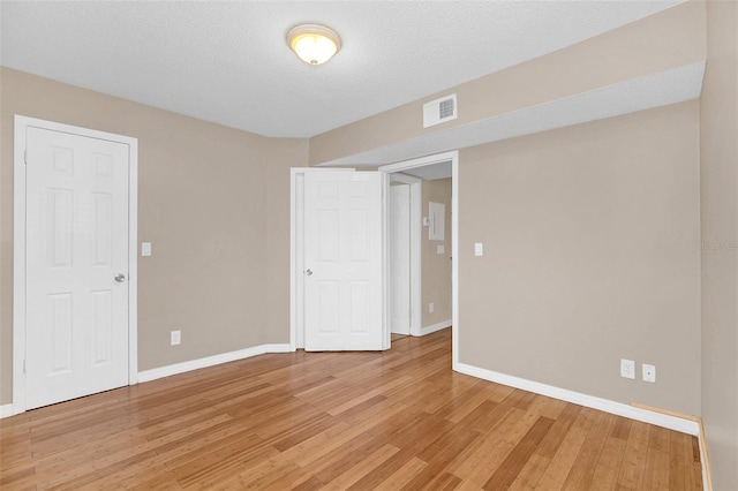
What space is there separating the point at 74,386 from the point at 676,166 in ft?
15.4

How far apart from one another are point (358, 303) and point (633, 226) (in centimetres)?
271

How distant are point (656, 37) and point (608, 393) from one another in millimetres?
2311

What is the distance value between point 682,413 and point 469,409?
132 cm

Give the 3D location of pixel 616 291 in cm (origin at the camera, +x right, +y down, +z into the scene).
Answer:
(179, 33, 253)

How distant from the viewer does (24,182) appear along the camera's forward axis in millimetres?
2578

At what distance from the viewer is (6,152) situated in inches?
99.3

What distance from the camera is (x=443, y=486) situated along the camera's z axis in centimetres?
175

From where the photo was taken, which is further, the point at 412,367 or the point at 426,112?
the point at 412,367

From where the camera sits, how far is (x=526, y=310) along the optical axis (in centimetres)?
300

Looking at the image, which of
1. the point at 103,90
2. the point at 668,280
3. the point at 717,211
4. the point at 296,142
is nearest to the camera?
the point at 717,211

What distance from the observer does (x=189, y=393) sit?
9.53 ft

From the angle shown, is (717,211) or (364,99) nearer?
(717,211)

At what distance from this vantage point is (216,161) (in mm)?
3678

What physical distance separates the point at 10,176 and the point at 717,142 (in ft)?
13.7

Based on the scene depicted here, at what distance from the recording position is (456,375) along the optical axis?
3.33 metres

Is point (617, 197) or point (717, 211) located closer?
point (717, 211)

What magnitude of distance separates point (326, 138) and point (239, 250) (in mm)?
1581

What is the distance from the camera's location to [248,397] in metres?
2.83

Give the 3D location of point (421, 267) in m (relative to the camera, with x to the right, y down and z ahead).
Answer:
(0.73, 0.31, 4.87)

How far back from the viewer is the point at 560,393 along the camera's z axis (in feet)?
9.09

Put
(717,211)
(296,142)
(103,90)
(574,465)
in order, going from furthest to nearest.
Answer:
(296,142) → (103,90) → (574,465) → (717,211)

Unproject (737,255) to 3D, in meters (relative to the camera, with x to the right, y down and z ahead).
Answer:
(1.15, 0.03, 1.09)
